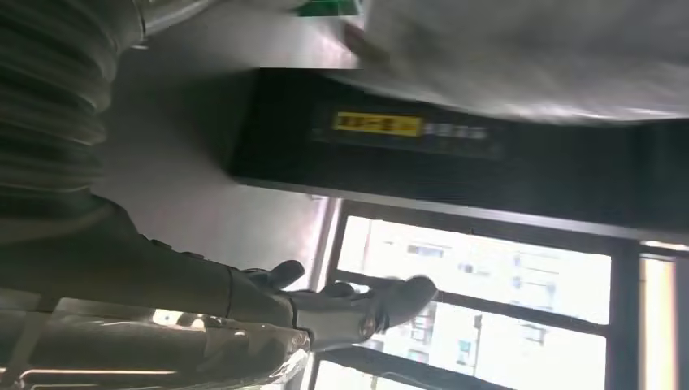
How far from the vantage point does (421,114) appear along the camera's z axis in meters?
0.407

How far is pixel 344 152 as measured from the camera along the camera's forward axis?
411mm
